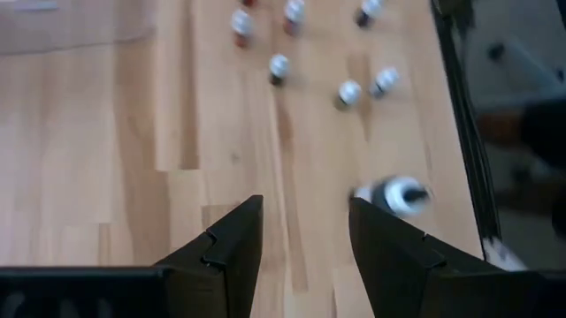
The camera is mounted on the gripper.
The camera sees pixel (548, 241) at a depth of 343 millimetres.
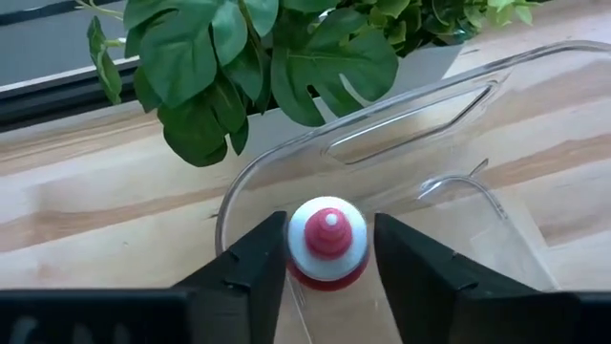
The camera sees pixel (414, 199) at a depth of 207 millimetres.
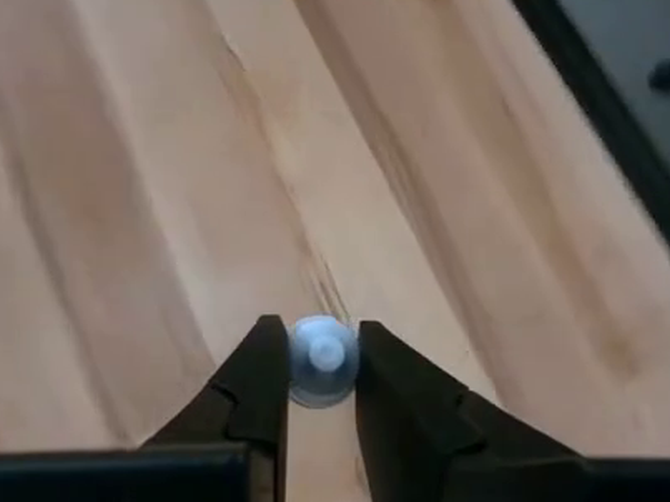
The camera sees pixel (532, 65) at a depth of 246 millimetres.
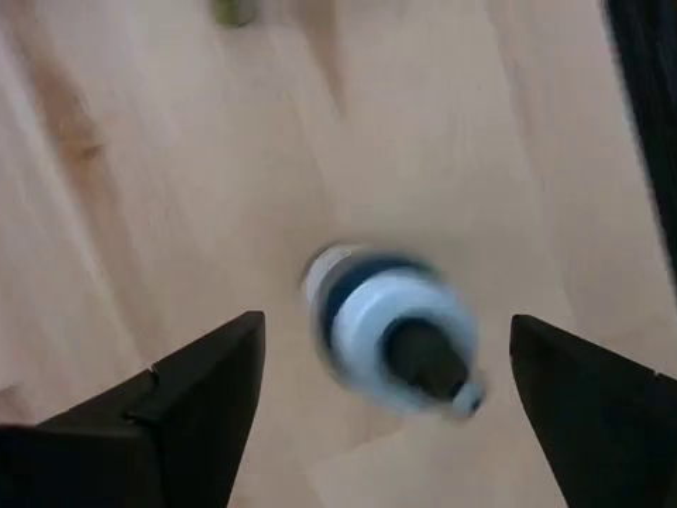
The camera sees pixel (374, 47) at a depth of 175 millimetres.
